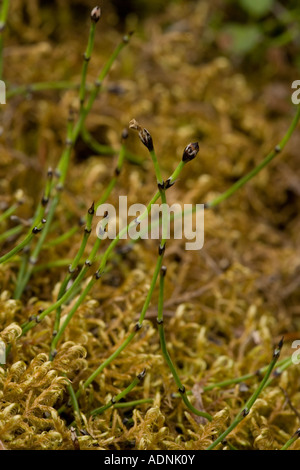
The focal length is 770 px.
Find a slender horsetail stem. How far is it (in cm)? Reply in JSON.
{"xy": [161, 249], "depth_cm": 12.1}
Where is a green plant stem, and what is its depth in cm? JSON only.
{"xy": [81, 250], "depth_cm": 12.8}
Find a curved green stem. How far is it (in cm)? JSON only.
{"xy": [250, 400], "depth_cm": 12.6}
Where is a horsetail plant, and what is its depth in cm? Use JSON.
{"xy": [167, 354], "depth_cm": 12.5}
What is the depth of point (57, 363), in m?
0.130
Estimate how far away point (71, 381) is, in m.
0.135
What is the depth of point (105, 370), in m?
0.139
